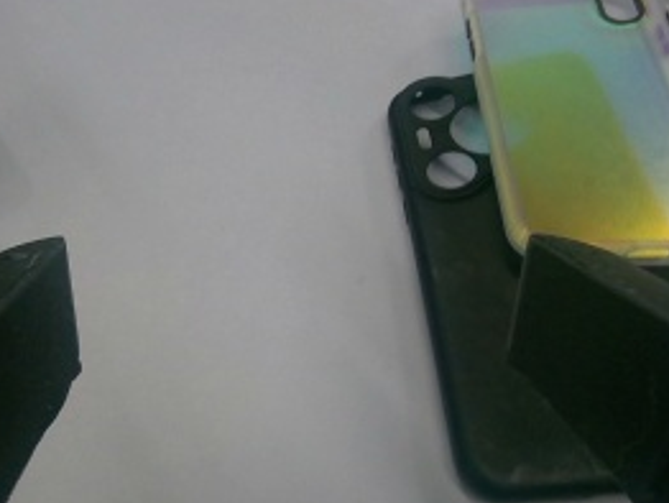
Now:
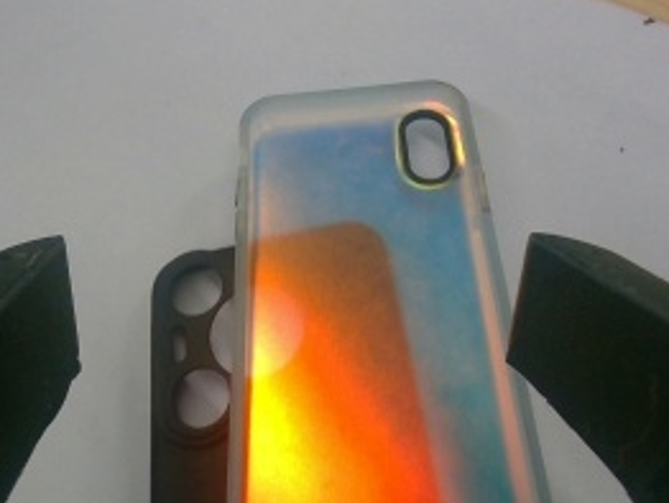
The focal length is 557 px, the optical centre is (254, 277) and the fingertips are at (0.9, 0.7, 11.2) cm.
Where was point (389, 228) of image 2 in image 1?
[593, 54]
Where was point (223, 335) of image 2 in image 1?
[464, 130]
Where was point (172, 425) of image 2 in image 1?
[428, 186]
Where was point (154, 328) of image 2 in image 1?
[399, 129]
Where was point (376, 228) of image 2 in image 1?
[583, 55]
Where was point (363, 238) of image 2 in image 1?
[573, 62]
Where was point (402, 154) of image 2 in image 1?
[597, 5]
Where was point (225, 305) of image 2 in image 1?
[460, 111]
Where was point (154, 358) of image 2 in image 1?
[401, 149]
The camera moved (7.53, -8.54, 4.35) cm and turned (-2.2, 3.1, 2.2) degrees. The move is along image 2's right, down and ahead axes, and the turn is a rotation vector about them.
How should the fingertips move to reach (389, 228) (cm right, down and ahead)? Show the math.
In image 1: (593, 54)
Lens distortion: small
Corrected for the turn = (593, 54) rotated by (2.2, -3.1, -2.2) degrees = (549, 24)
Shift in y = 24 - 228 = -204 px
Pixels from centre = 24 - 277 = -253 px
Depth = (focal length × move down - pixels from centre × move ahead) / shift = (557 × (-8.54) - (-253) × 4.35) / (-204) = (-4756.78 - (-1100.55)) / (-204) = -3656.23 / (-204) = 17.9 cm
Right of the camera = (x - centre x) × depth / focal length = (389 - 254) × 17.9 / 557 = 4.3 cm
Down from the camera = (y - centre y) × depth / focal length = (228 - 277) × 17.9 / 557 = -1.6 cm
From the fingertips = (right, down, depth) - fingertips = (4.3, -1.6, 17.9) - (0.9, 0.7, 11.2) = (3.4, -2.3, 6.7) cm
Between the fingers? no
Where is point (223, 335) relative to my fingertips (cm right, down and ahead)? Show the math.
In image 1: (464, 130)
Lens distortion: small
Corrected for the turn = (464, 130) rotated by (2.2, -3.1, -2.2) degrees = (426, 102)
Shift in y = 102 - 335 = -233 px
Pixels from centre = 102 - 277 = -175 px
Depth = (focal length × move down - pixels from centre × move ahead) / shift = (557 × (-8.54) - (-175) × 4.35) / (-233) = (-4756.78 - (-761.25)) / (-233) = -3995.53 / (-233) = 17.1 cm
Right of the camera = (x - centre x) × depth / focal length = (223 - 254) × 17.1 / 557 = -1.0 cm
Down from the camera = (y - centre y) × depth / focal length = (335 - 277) × 17.1 / 557 = 1.8 cm
From the fingertips = (right, down, depth) - fingertips = (-1.0, 1.8, 17.1) - (0.9, 0.7, 11.2) = (-1.9, 1.1, 5.9) cm
Between the fingers? no
